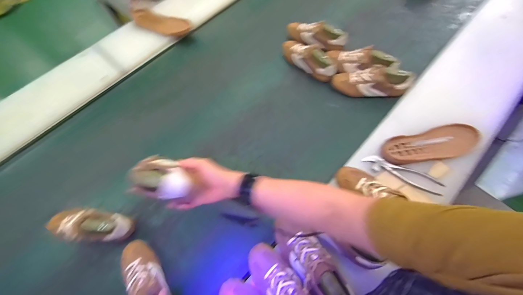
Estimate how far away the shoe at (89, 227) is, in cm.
61.8
